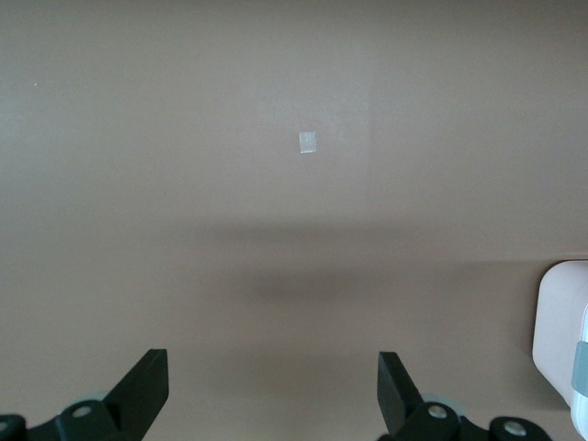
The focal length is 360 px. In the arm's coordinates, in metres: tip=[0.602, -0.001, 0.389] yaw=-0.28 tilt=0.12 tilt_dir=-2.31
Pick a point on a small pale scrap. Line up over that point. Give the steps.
Small pale scrap: pixel (307, 137)
Spot straight below the gripper: (303, 215)
Offset right in the image ≈ 0.008 m
Offset up in the image ≈ 0.117 m
Image right, in the arm's axes = (cos(yaw), sin(yaw)) = (cos(-0.28), sin(-0.28)) = (0.961, -0.276)
Image up, in the arm's axes = (-sin(yaw), cos(yaw)) = (0.276, 0.961)
Move = offset right × image right + offset up × image up = 0.008 × (0.961, -0.276) + 0.117 × (0.276, 0.961) = (0.040, 0.110) m
Goal = tip + move = (0.602, -0.001) + (0.040, 0.110) = (0.642, 0.109) m
Length of the move = √(0.040² + 0.110²) = 0.117 m
Already lined up (within 0.02 m)? 0.117 ≥ 0.02, so no
